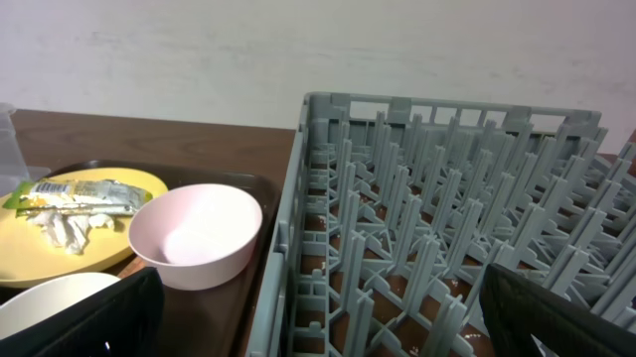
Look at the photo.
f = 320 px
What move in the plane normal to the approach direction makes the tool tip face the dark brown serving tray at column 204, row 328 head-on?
Left: 89 millimetres and down: 144 millimetres
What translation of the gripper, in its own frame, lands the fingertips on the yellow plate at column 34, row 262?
Left: 262 millimetres, down: 125 millimetres and forward: 164 millimetres
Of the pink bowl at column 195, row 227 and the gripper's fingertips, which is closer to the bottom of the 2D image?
The gripper's fingertips
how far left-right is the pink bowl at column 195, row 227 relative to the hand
Left: 128 millimetres
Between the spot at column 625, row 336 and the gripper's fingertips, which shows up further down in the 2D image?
The spot at column 625, row 336
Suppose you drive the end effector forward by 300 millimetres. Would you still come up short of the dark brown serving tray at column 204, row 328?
No
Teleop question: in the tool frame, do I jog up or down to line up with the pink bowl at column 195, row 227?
Down
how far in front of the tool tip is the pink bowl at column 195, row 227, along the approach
About 214 millimetres
